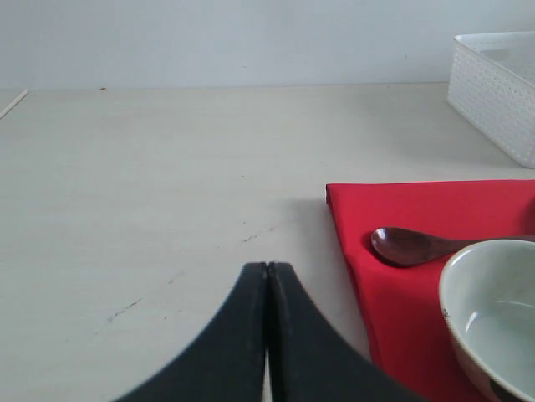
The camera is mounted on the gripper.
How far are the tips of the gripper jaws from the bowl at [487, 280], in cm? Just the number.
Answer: 23.1
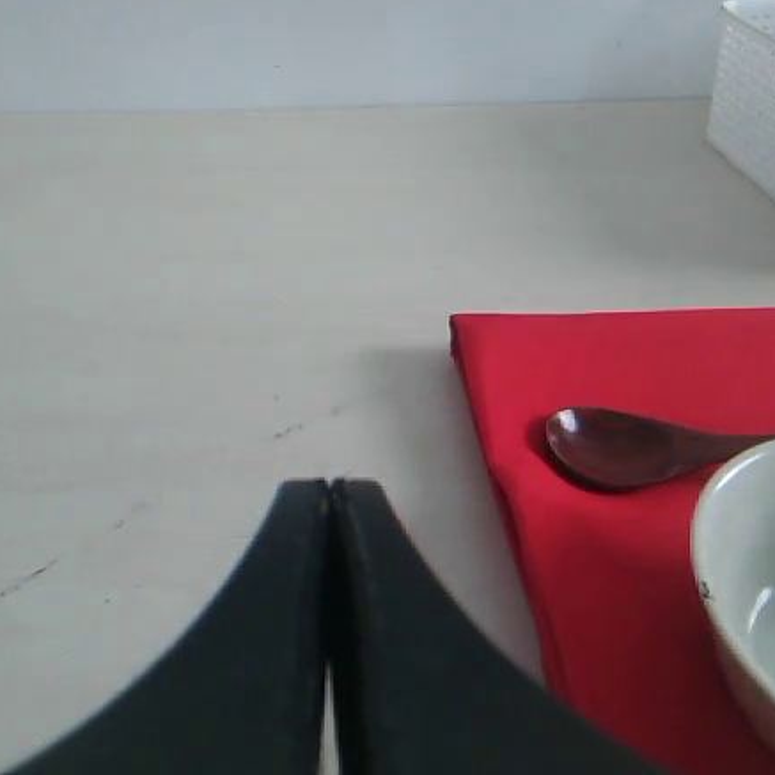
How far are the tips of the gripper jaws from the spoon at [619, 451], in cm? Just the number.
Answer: 25.9
